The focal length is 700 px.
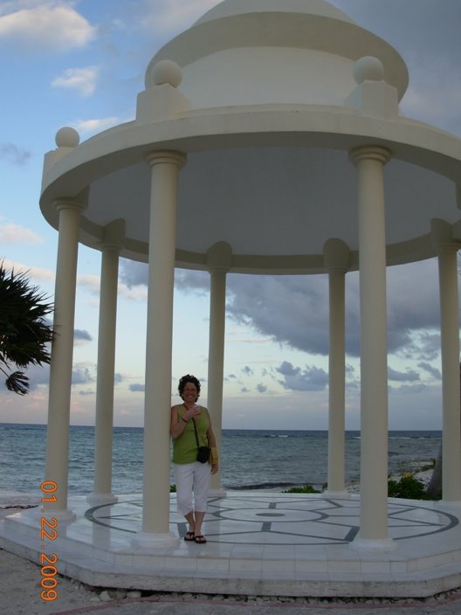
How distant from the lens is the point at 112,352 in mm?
18141

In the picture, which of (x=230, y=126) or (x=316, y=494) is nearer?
(x=230, y=126)

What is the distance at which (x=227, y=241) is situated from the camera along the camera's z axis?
69.9 ft

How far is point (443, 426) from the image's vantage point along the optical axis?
1817cm

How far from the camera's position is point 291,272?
74.5ft

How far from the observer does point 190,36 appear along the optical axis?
628 inches

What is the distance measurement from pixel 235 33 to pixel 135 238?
6.83 m

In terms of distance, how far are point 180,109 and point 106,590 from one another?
25.6 feet

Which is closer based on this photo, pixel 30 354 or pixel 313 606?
pixel 313 606

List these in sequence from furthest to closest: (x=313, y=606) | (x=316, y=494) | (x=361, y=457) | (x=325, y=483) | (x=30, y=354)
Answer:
(x=325, y=483) → (x=316, y=494) → (x=30, y=354) → (x=361, y=457) → (x=313, y=606)

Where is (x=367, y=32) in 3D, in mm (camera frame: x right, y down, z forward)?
(3067, -6164, 15766)

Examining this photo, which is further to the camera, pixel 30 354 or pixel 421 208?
pixel 421 208

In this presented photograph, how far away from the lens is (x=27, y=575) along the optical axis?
36.1 ft

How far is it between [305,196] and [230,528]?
356 inches

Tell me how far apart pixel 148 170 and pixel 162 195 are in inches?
161

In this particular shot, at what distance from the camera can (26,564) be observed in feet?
38.2

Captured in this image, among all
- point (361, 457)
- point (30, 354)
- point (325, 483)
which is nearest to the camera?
point (361, 457)

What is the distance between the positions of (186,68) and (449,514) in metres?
12.0

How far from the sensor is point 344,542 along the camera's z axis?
39.4ft

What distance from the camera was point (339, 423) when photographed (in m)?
20.3

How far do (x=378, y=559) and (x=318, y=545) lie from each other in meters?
1.39

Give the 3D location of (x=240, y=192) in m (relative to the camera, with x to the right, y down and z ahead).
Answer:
(0.26, -3.00, 18.36)

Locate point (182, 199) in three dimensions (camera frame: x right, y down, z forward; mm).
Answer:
(-1283, -2855, 18594)
